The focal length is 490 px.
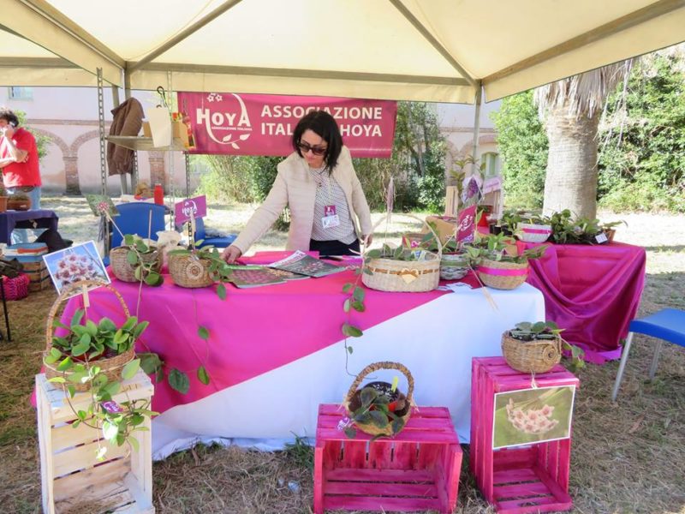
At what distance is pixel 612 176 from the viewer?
10.9 metres

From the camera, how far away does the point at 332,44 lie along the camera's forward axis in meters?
3.62

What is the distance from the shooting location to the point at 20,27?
236 cm

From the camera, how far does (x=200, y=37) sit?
3.51 meters

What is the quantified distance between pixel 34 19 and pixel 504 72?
2.99 meters

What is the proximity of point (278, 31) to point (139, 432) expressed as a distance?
2769 mm

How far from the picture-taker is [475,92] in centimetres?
412

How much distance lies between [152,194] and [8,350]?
159 centimetres

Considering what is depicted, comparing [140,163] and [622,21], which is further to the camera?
[140,163]

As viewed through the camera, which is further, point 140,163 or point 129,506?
point 140,163

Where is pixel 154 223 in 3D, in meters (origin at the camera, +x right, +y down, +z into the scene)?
(-1.38, -0.25, 3.63)

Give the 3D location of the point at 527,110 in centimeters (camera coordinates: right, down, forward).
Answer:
(422, -336, 1128)

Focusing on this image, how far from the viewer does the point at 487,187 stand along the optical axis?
2.90 metres

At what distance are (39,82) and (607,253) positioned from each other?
444 centimetres

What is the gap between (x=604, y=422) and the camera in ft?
7.80

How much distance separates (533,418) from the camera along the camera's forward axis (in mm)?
1689

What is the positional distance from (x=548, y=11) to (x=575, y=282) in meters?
1.58

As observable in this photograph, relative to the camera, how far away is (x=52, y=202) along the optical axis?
36.6 feet

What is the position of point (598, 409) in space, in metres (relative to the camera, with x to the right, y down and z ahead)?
(1.30, 0.77, 2.51)

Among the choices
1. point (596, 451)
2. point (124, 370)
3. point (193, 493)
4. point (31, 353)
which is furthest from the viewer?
point (31, 353)

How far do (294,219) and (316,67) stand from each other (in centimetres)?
193

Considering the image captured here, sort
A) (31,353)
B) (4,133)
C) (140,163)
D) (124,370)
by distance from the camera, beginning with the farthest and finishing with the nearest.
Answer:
1. (140,163)
2. (4,133)
3. (31,353)
4. (124,370)

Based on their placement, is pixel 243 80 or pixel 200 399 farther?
pixel 243 80
